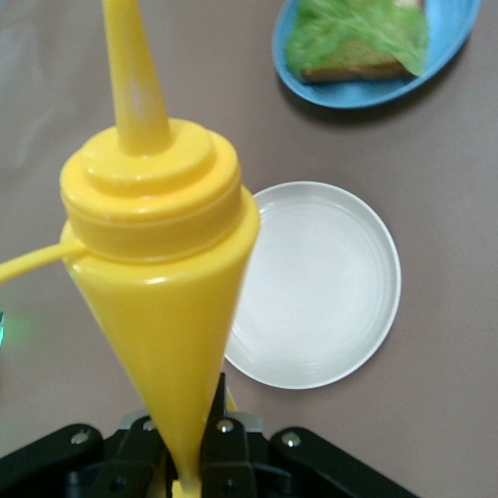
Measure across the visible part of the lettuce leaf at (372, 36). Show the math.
Actual span ≈ 14.0 cm
Edge pixels: (290, 35), (428, 38)
Span in the image = √((428 − 290)² + (38 − 35)²) = 138 px
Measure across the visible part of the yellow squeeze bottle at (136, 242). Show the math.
Actual span ≈ 3.7 cm
Edge pixels: (64, 226), (244, 267)
Span in the image = √((244 − 64)² + (267 − 226)²) = 185 px
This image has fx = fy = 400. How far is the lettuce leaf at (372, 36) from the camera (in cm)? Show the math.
Depth = focal length × actual span ÷ span in the image = 400 × 14.0 ÷ 138 = 40.6 cm
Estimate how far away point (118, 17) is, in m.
0.07
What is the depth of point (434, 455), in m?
0.32
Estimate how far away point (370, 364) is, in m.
0.35
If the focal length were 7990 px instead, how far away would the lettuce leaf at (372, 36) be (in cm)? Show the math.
Depth = focal length × actual span ÷ span in the image = 7990 × 14.0 ÷ 138 = 810.6 cm
